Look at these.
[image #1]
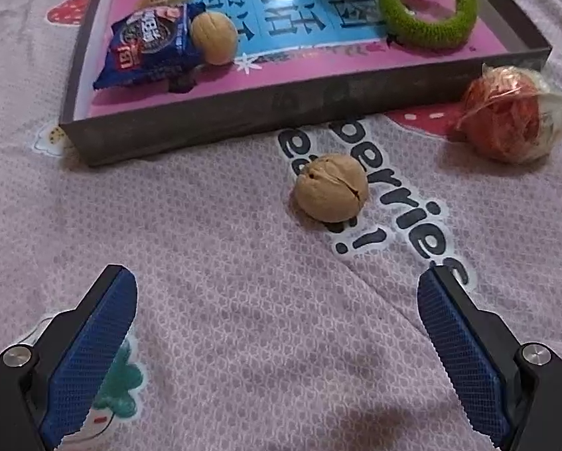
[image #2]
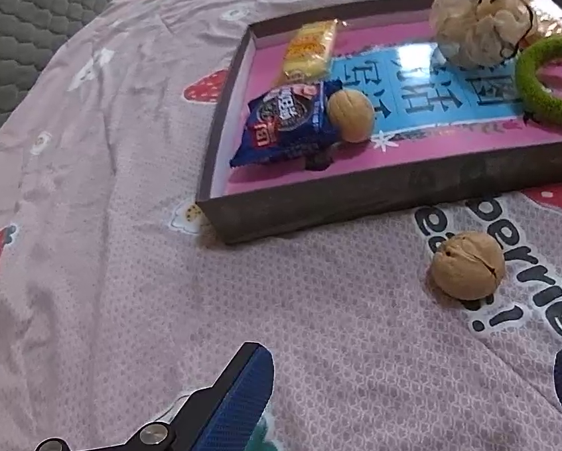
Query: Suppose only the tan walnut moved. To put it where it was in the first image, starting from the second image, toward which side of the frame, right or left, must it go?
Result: Left
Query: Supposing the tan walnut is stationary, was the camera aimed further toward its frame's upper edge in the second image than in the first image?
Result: Yes
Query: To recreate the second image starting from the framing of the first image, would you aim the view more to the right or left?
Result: Left
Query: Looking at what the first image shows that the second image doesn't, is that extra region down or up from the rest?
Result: Down
